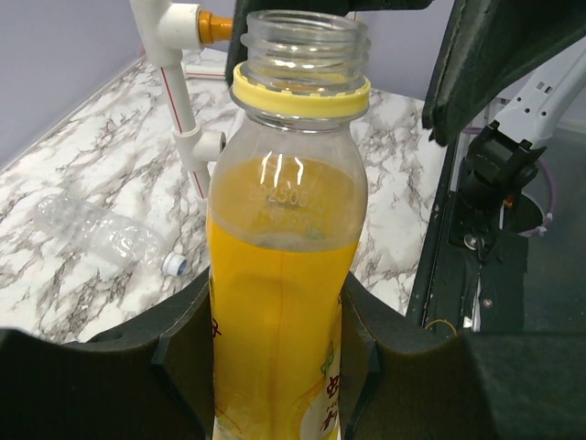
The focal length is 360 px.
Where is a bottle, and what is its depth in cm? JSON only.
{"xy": [287, 199], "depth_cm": 7.8}
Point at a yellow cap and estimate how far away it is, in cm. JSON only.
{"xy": [344, 104], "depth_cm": 7.2}
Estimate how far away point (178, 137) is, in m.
0.423
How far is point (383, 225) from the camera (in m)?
0.562
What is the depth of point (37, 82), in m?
0.647
